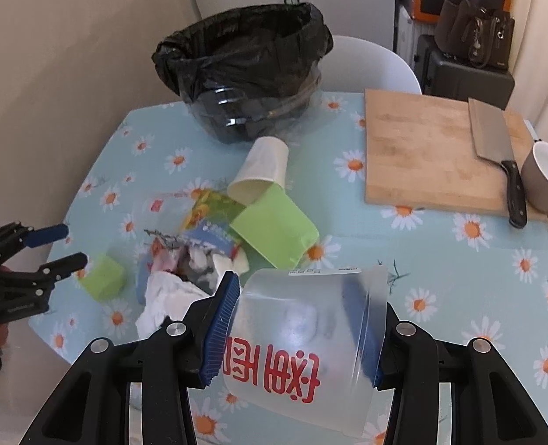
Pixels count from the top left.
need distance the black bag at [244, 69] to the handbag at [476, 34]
Around 84.5 centimetres.
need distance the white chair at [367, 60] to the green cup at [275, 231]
Around 43.6 centimetres.
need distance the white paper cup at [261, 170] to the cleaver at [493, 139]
Around 38.9 centimetres.
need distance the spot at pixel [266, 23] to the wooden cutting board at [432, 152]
Around 37.2 centimetres.
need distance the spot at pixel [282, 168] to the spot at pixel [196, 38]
Around 30.2 centimetres.
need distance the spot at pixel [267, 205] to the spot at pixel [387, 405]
Around 26.5 centimetres.
